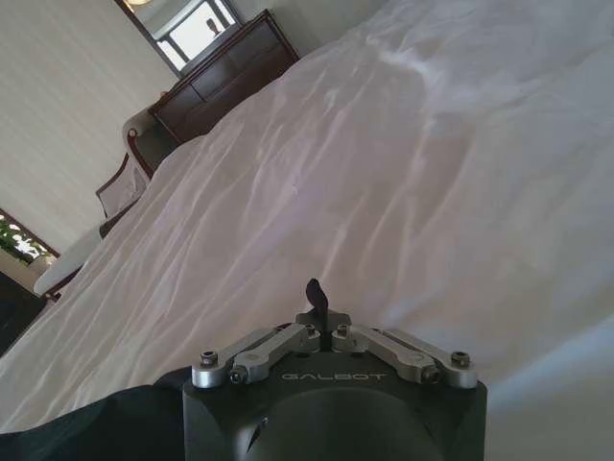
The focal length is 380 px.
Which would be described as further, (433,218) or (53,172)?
(53,172)

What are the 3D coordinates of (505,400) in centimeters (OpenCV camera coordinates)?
(8.5, 7.1, 15.8)

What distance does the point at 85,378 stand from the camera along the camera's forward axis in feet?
1.44

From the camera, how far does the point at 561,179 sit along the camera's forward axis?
217 millimetres

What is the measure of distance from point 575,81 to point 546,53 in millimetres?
73

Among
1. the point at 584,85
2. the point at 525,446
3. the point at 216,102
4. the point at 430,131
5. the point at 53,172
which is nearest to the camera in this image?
the point at 525,446

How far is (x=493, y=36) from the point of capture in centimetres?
41.4

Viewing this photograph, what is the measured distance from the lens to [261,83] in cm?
277.8

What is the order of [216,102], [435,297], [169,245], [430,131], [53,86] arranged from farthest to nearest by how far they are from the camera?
1. [53,86]
2. [216,102]
3. [169,245]
4. [430,131]
5. [435,297]

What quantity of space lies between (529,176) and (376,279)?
4.58 inches

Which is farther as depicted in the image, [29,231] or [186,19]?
[29,231]

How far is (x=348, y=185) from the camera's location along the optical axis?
382 mm

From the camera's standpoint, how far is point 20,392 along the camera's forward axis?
0.52 meters

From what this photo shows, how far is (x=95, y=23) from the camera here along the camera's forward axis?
2.97 metres

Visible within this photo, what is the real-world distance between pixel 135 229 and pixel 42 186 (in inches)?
138.98

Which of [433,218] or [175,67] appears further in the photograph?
[175,67]

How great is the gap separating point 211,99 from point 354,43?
2058 mm

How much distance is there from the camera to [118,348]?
422mm

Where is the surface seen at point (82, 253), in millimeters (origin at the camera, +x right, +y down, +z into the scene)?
(-1909, 166, 3232)

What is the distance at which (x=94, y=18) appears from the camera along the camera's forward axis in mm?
2953

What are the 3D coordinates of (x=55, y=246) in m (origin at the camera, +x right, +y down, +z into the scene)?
(-2.636, 0.133, 3.973)

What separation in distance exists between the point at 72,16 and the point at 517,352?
12.498 ft

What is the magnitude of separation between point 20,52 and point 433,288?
4.01 meters
